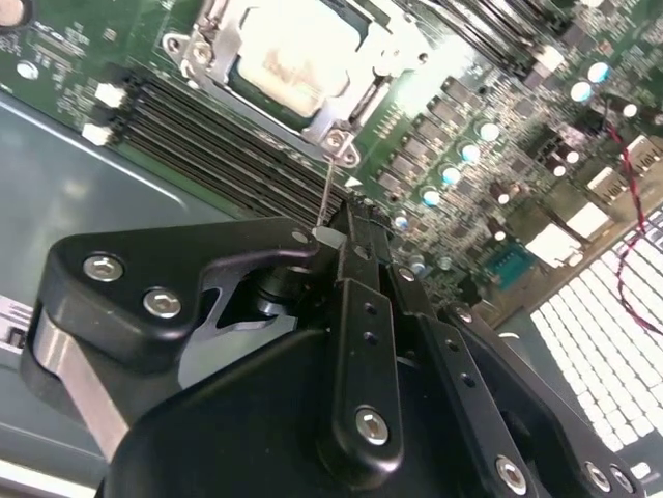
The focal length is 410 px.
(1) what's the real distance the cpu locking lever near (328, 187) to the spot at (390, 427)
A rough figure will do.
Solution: About 15cm apart.
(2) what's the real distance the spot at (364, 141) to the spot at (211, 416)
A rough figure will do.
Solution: About 16cm apart.
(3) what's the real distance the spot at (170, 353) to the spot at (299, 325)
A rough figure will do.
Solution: About 5cm apart.
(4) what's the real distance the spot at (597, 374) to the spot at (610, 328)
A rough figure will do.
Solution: About 2cm apart.
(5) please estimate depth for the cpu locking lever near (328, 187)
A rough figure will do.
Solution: The cpu locking lever near (328, 187) sits about 21cm away.
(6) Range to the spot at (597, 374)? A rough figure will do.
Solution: The spot at (597, 374) sits about 17cm away.
